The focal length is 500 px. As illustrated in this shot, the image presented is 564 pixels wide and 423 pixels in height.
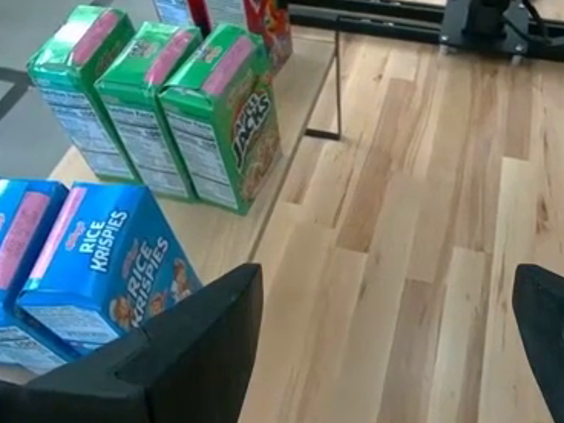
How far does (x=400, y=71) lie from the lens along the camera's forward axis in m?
0.703

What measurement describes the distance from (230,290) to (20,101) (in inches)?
89.48

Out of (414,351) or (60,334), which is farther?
(414,351)

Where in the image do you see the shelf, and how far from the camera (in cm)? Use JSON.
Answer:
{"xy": [249, 216], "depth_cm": 40.6}

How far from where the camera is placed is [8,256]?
0.840ft

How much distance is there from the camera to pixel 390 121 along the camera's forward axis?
0.647 m

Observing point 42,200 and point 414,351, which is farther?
point 414,351

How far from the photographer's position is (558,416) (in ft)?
0.273

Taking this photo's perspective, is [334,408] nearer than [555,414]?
No

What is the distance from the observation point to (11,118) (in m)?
2.032

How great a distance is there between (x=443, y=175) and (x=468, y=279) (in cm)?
14.2

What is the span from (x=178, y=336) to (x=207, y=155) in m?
0.287

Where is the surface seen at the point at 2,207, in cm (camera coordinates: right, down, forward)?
(-14.1, -0.2, 27.2)

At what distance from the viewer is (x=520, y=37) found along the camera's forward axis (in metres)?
0.674

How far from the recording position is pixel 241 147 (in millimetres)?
364

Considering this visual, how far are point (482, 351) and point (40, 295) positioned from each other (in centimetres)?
38.6

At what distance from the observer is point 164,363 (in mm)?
66

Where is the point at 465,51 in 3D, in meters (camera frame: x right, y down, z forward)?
(0.275, -0.242, 0.713)
